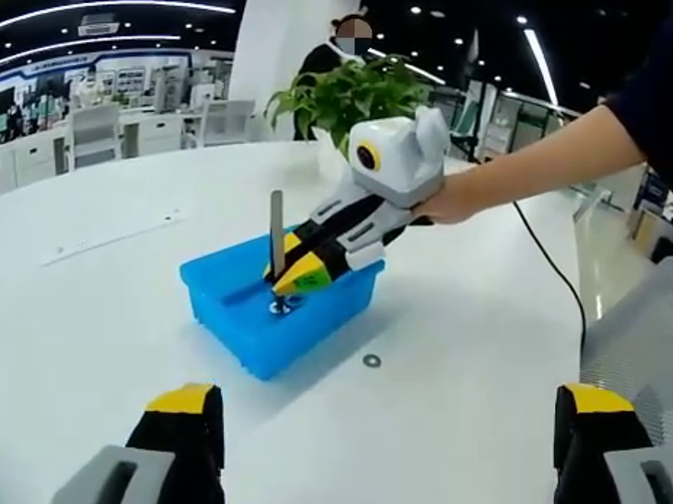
What is the depth value of point (304, 352)? -> 253 millimetres
how far between point (425, 240) and point (372, 141) -> 303 millimetres
Which is farther from the spot the photo was taken from, point (490, 243) or point (372, 141)? -> Point (490, 243)
Compare the depth of point (526, 173) and point (425, 240). Which is farther? -> Point (425, 240)
